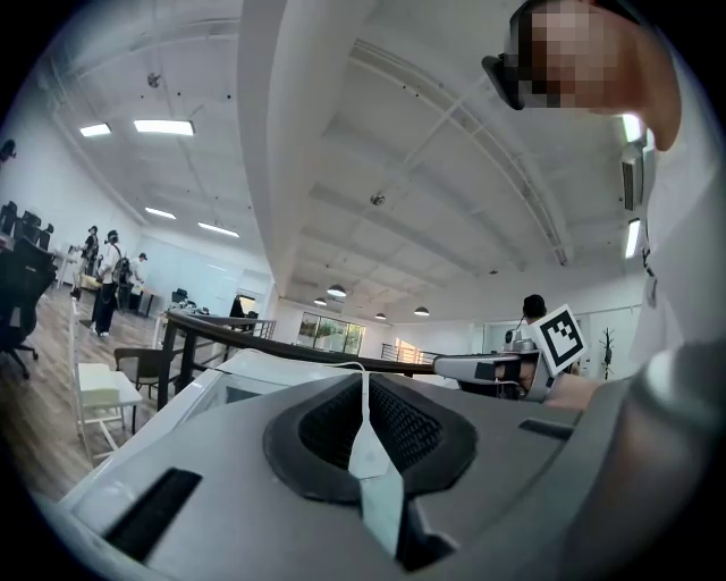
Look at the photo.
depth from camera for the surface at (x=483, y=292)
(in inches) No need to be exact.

I'd estimate 191 inches.

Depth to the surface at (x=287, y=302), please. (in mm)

Maybe 6330 millimeters.

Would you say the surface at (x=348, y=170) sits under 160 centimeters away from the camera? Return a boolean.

false

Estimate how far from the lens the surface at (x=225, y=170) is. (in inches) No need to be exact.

I'd say 101 inches.

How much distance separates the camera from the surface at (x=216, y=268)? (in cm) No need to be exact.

Depth: 405 centimeters.

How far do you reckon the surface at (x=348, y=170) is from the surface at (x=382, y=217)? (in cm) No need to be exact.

133 centimeters or so.

